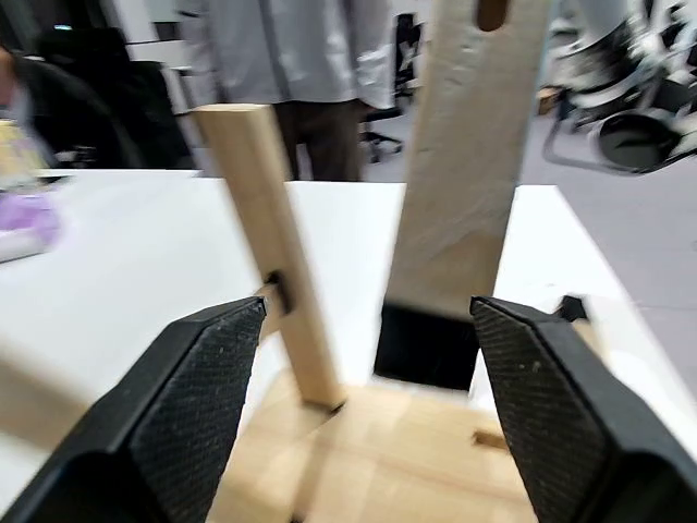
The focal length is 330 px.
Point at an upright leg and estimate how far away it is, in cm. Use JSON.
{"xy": [271, 262], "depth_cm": 19.1}
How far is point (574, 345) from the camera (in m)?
0.064
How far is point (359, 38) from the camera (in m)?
0.895
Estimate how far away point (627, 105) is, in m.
0.287
